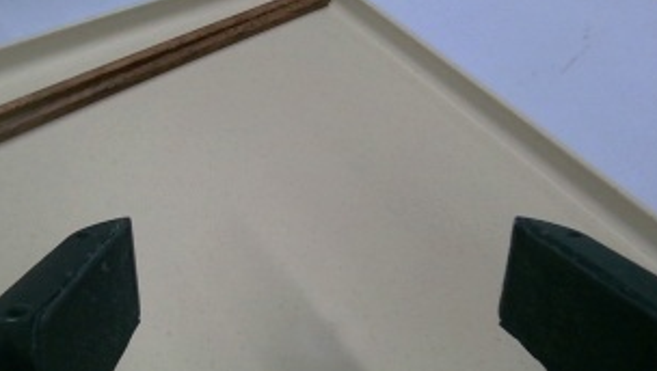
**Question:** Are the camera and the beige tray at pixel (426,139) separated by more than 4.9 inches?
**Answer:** Yep

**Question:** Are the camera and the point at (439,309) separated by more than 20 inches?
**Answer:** Nope

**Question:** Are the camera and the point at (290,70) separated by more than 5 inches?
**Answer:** Yep

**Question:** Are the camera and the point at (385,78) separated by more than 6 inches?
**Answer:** Yep

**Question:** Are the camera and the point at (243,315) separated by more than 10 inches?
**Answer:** Nope

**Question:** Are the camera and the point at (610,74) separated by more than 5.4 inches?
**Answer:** Yep

